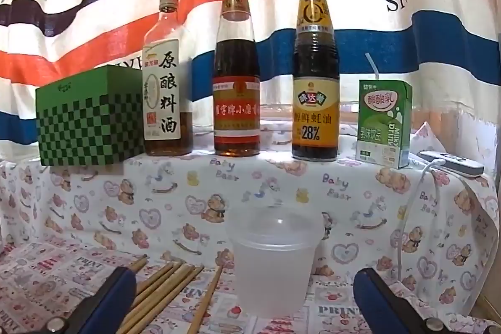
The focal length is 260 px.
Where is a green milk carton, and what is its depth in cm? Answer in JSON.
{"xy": [386, 101], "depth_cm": 26.3}
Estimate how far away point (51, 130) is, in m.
0.304
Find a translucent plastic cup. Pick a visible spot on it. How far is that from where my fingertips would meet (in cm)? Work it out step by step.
Where the fingertips would meet: at (247, 265), depth ≈ 12.9 cm
Translucent plastic cup: at (276, 241), depth ≈ 21.1 cm
Forward = object depth − fingertip depth = 21.1 − 12.9 = 8.2 cm
Right of the fingertips ≈ 2.5 cm
Down from the fingertips ≈ 0.3 cm
Total distance = √(forward² + right² + down²) = √(8.2² + 2.5² + 0.3²) = 8.6 cm
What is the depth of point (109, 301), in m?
0.074
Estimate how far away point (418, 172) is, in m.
0.261
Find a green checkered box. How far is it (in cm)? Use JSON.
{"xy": [89, 114], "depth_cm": 28.4}
